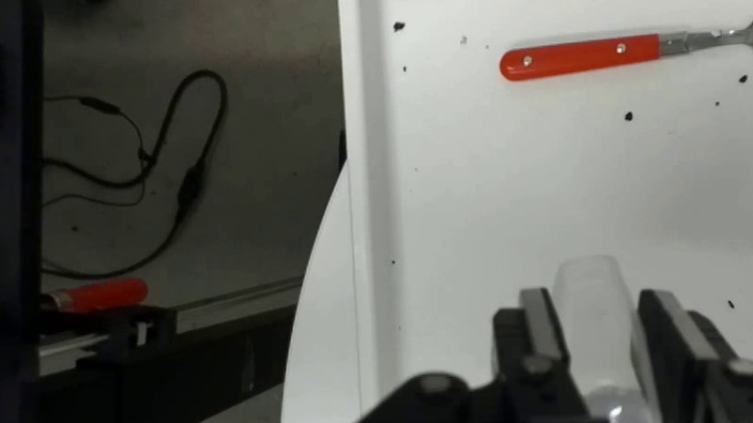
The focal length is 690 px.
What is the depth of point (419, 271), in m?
0.41
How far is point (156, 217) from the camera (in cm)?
139.1
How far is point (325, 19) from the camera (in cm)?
130.7
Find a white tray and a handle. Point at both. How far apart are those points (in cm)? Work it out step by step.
White tray: at (736, 195), depth: about 37.5 cm
Handle: at (557, 59), depth: about 38.1 cm
Offset across the image: about 12.3 cm
Depth offset = 38.1 - 37.5 = 0.6 cm
Distance = sqrt(offset across the image^2 + depth offset^2) = sqrt(12.3^2 + 0.6^2) = 12.3 cm
